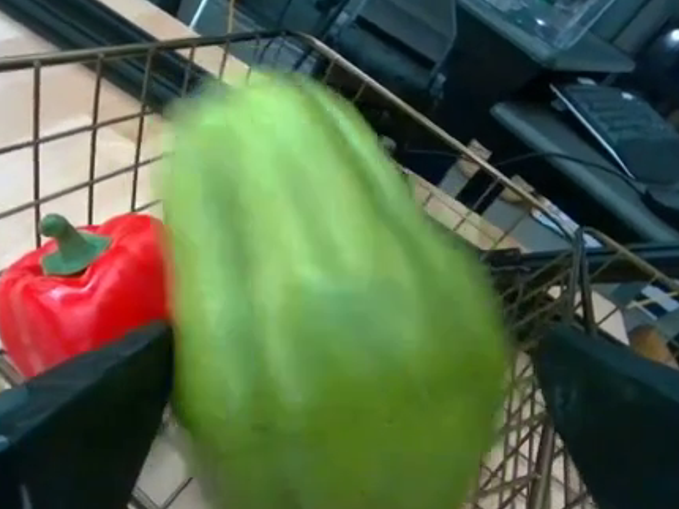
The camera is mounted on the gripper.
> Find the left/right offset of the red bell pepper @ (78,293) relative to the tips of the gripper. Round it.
Left 9 centimetres
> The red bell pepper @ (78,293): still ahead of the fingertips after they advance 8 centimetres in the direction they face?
No
